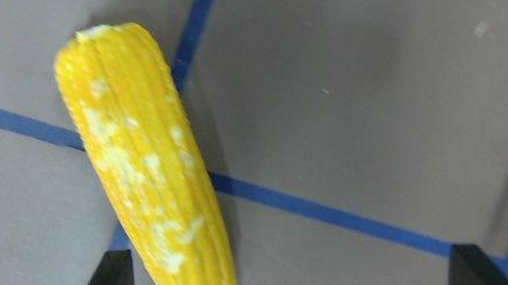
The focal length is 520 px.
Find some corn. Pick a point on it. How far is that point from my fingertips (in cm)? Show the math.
Where the fingertips would meet: pixel (287, 258), depth ~ 16.0 cm
Corn: pixel (116, 87), depth ~ 23.2 cm
Forward = object depth - fingertip depth = 23.2 - 16.0 = 7.2 cm
Right of the fingertips ~ -7.1 cm
Down from the fingertips ~ -5.1 cm
Straight-line distance = sqrt(forward**2 + right**2 + down**2) = sqrt(7.2**2 + (-7.1)**2 + (-5.1)**2) = 11.3 cm
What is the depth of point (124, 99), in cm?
23.3
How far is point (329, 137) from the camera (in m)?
0.30
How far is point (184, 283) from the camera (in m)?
0.26
